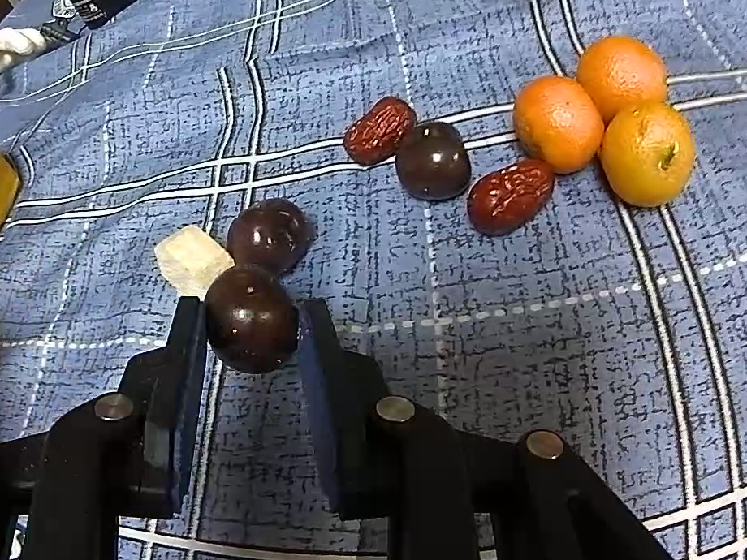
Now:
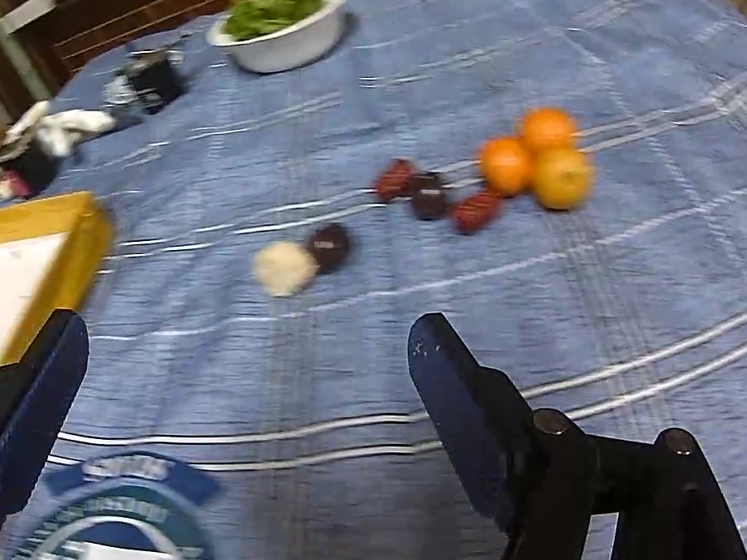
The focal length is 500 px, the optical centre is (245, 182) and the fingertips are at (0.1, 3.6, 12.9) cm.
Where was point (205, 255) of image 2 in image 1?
[109, 227]
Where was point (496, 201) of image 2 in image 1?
[544, 179]
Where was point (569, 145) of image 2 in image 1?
[662, 100]
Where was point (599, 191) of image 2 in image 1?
[697, 180]
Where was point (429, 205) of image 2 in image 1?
[435, 177]
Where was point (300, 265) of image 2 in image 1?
[220, 265]
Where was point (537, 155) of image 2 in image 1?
[607, 111]
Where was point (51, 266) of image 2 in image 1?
out of view
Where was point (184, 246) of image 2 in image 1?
[87, 211]
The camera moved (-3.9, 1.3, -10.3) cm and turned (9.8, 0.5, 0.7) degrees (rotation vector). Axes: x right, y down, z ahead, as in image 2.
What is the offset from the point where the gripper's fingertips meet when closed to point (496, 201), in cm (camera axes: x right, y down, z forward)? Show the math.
Match in image 1: (544, 179)
Lens distortion: large, but it mostly cancels out here
Without the rotation = (544, 179) rotated by (-9.8, -0.5, -0.7) degrees = (542, 261)
Shift in y = 261 - 201 = 60 px
Pixels from centre = 261 - 182 = 79 px
Depth = (focal length · move down - pixels from centre · move ahead) / shift = (500 · 1.3 - 79 · (-10.3)) / 60 = (650 - (-813.7)) / 60 = 1463.7 / 60 = 24.4 cm
Right of the camera ≈ 13.6 cm
Down from the camera ≈ 1.0 cm
Offset = (right, down, depth) - fingertips = (13.6, 1.0, 24.4) - (0.1, 3.6, 12.9) = (13.5, -2.6, 11.5) cm
Between the fingers? no
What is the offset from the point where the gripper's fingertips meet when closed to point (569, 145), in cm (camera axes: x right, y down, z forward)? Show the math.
Match in image 1: (662, 100)
Lens distortion: too large to triangulate
Depth ≈ 22.1 cm
Right of the camera ≈ 17.0 cm
Down from the camera ≈ -2.0 cm
Offset = (right, down, depth) - fingertips = (17.0, -2.0, 22.1) - (0.1, 3.6, 12.9) = (16.9, -5.6, 9.2) cm
Between the fingers? no
